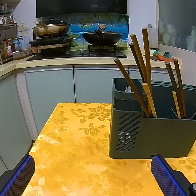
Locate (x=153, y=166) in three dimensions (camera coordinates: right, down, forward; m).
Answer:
(0.046, 0.053, 0.100)

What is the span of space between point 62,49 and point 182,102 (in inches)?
40.16

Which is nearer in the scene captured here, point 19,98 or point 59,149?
point 59,149

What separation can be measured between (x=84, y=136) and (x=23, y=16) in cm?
151.6

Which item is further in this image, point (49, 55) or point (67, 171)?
point (49, 55)

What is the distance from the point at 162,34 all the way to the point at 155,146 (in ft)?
4.212

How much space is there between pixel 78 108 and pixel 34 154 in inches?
9.91

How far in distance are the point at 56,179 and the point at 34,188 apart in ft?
0.171

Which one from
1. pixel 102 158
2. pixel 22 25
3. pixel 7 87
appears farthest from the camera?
pixel 22 25

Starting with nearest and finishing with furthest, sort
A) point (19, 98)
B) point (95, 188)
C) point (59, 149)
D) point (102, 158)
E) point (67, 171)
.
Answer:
1. point (95, 188)
2. point (67, 171)
3. point (102, 158)
4. point (59, 149)
5. point (19, 98)

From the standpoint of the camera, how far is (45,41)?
3.247 feet

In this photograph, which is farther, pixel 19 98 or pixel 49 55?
pixel 49 55

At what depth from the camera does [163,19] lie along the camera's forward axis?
1.149 metres

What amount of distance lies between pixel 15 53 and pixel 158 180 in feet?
4.527

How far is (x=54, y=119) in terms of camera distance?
0.454m

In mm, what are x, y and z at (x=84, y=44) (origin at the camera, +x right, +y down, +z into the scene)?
(-133, -553, 1407)

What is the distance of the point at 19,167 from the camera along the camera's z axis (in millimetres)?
79

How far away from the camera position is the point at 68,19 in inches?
50.65

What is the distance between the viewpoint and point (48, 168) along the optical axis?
0.894ft

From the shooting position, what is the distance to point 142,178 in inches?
9.93

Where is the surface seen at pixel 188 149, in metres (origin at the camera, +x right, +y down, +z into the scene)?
(0.221, 0.117, 0.286)

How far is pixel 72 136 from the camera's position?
37.9 cm

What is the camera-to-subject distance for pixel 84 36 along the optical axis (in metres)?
1.078
